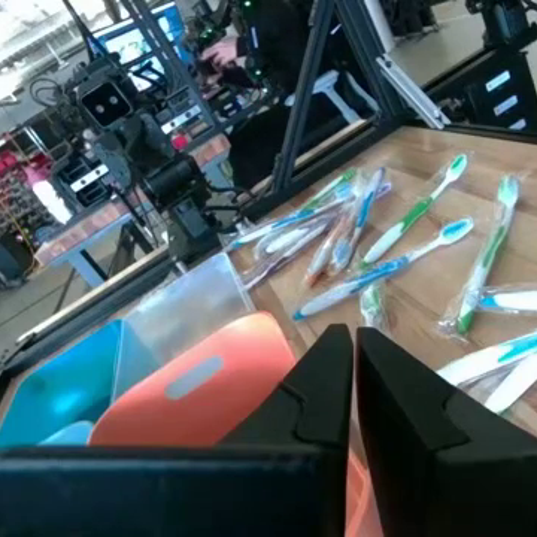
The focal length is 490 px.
the green toothbrush located at (x=507, y=196) distance (gripper tips): 15 inches
